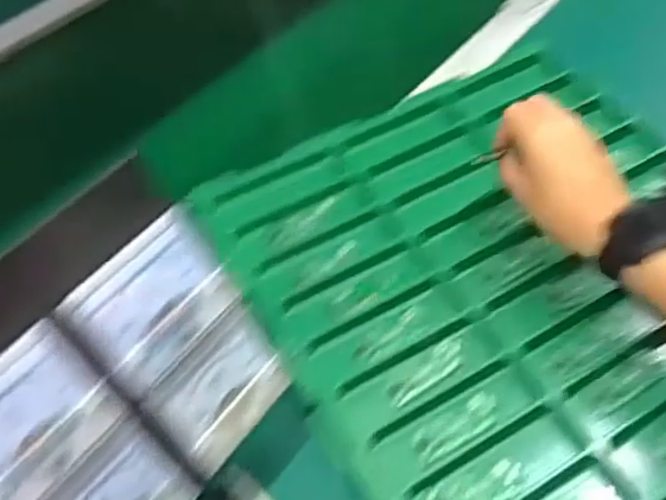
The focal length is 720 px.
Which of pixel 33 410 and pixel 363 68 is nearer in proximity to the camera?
pixel 33 410

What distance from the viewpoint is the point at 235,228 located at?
0.578 meters

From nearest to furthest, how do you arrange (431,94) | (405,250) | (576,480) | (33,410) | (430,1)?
(33,410) < (576,480) < (405,250) < (431,94) < (430,1)

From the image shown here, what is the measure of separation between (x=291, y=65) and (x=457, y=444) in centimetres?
52.9

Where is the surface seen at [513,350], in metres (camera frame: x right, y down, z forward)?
(0.121, 0.068, 0.471)

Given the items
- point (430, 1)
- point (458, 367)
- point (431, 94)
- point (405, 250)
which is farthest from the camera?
point (430, 1)

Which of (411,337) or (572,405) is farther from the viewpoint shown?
(411,337)

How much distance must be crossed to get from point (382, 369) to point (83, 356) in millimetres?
215

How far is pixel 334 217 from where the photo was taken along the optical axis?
578 millimetres

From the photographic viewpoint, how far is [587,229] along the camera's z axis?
431 millimetres

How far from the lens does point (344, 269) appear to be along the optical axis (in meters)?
0.540

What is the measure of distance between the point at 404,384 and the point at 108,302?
8.45 inches

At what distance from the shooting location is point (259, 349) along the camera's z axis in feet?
1.275

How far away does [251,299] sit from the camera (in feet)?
1.700

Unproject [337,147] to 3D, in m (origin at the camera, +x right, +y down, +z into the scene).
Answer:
(0.005, -0.089, 0.625)

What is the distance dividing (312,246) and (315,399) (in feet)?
0.451

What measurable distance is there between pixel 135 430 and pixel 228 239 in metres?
0.248

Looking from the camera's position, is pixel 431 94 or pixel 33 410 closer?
pixel 33 410

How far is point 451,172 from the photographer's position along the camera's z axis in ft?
1.923

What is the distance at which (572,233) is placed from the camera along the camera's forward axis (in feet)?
1.436

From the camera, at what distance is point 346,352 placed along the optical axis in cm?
48.9

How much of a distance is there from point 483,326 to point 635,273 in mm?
120

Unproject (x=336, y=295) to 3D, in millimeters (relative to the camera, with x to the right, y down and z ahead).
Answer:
(3, 33, 523)
